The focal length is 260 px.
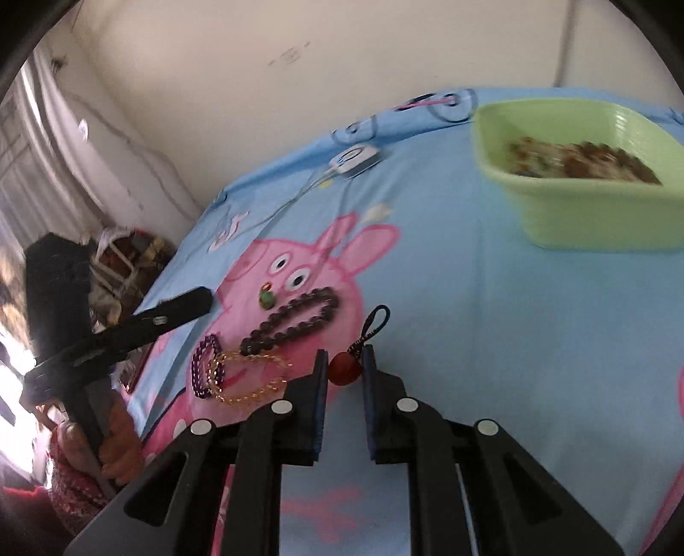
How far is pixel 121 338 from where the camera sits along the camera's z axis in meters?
0.10

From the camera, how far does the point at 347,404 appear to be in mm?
122

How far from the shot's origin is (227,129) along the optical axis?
45.7 cm

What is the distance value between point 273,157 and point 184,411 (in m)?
0.50

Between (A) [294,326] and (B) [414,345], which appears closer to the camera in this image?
(B) [414,345]

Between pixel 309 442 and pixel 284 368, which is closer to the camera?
pixel 309 442

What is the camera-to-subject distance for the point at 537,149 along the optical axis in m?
0.16

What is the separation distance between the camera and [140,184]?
562mm

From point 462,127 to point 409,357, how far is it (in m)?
0.31

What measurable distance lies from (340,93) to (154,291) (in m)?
0.54

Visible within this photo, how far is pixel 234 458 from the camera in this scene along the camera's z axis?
0.206 ft

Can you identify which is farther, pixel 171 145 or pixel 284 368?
pixel 171 145

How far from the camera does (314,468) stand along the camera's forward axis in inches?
4.17

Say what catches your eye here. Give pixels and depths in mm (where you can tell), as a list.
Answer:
- gold chain bracelet (248,385)
- dark brown bead bracelet (295,321)
- purple bead bracelet (206,367)
- blue cartoon-pig bedsheet (470,308): 122 mm

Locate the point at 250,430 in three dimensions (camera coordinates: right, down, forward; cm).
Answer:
(-2.7, 4.0, 6.6)

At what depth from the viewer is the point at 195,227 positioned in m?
0.64

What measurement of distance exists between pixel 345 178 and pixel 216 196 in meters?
0.51

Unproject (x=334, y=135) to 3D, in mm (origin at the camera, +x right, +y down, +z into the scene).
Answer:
(-16, -258, 376)
